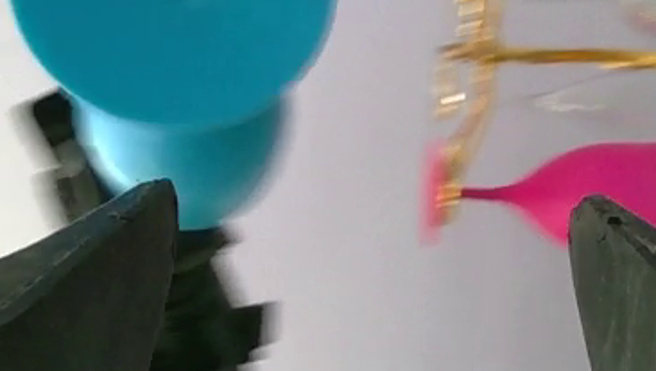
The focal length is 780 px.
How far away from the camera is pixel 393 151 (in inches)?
33.08

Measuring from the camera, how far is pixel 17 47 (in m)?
0.899

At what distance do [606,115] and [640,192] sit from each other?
0.362 metres

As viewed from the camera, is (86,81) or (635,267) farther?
(86,81)

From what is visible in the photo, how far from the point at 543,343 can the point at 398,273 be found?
6.50 inches

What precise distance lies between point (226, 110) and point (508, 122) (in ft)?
2.268

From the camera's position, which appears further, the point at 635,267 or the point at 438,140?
the point at 438,140

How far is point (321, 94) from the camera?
2.814 ft

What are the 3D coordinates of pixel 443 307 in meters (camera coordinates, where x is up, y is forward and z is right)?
(-0.126, 0.813, 0.122)

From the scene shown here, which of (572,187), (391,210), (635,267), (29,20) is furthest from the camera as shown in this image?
(391,210)

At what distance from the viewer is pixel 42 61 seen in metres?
0.176

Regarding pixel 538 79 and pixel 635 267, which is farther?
pixel 538 79

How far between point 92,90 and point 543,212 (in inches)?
14.89

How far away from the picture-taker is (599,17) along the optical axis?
83.7 centimetres

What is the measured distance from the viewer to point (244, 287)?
0.838 meters

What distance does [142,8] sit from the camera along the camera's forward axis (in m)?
0.176

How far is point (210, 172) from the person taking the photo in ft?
0.842

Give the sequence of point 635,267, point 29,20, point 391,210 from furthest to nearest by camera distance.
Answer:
point 391,210
point 29,20
point 635,267

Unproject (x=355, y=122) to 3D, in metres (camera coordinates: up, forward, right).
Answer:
(0.070, 0.850, 0.032)

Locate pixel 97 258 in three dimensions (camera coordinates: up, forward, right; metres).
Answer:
(-0.011, 0.118, -0.034)

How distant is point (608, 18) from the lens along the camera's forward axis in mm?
836

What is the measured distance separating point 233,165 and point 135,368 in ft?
0.423

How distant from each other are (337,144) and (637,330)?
2.427 ft
